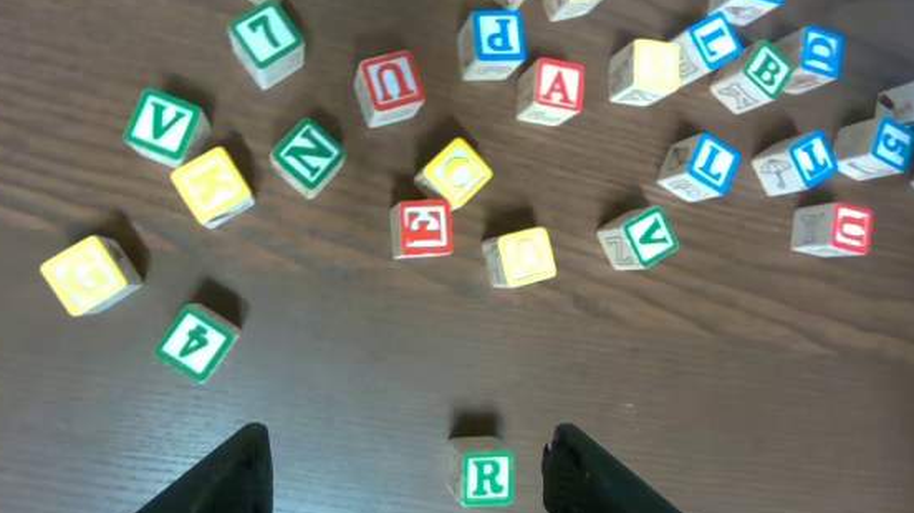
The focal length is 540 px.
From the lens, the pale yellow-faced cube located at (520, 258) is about 307 mm away.
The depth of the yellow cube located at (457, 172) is 301 mm.
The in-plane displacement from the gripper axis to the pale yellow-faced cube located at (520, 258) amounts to 66 mm to the right and 60 mm down.
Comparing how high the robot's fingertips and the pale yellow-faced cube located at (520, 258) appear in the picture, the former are lower.
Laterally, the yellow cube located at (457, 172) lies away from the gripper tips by 30 mm to the right.
